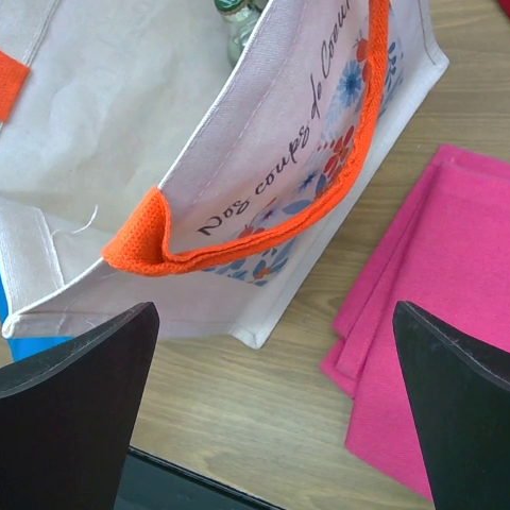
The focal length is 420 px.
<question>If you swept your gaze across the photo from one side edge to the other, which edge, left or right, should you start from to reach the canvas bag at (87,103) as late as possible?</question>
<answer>right</answer>
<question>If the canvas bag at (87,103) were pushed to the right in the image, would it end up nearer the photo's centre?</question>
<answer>yes</answer>
